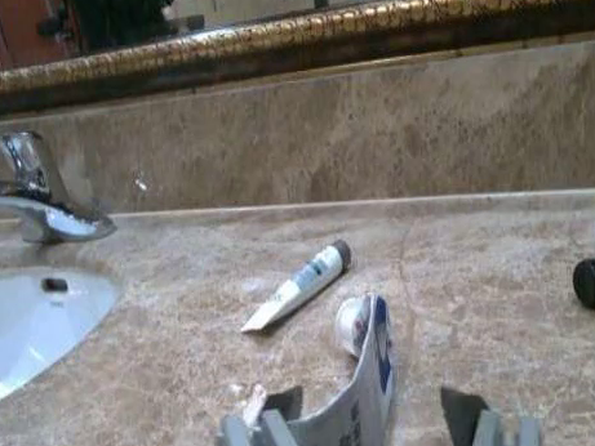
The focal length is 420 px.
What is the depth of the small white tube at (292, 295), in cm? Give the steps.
Real size ≈ 10.9 cm
Opposite edges: (250, 332), (348, 248)
Size in the image = √((348 - 250)² + (332 - 248)²) = 129 px
Depth = focal length · real size / size in the image = 420 · 10.9 / 129 = 35.5 cm
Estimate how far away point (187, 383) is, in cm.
29.5
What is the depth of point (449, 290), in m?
0.348
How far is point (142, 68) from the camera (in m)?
0.568
